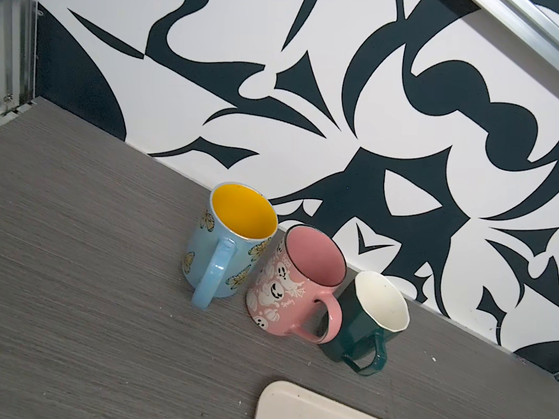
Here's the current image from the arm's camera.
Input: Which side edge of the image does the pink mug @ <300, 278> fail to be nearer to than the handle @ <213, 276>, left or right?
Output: left
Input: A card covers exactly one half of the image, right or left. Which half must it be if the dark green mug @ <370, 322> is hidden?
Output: right
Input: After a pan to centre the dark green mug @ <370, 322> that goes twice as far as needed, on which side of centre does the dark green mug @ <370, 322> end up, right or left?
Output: left
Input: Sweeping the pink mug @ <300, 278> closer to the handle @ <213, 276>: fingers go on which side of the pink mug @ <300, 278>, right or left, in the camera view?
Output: right
